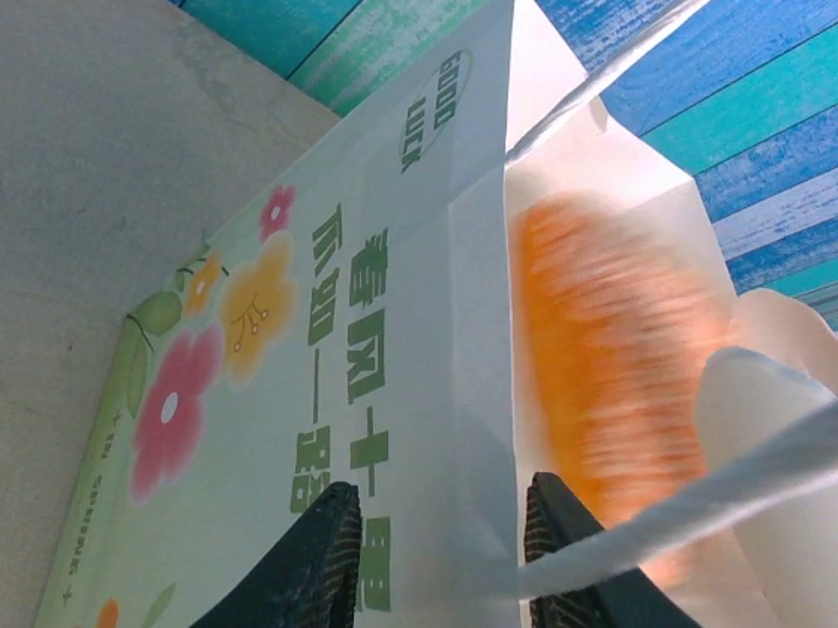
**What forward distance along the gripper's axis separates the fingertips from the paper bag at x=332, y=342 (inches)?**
3 in

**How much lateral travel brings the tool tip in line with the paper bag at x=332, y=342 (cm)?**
left by 3 cm

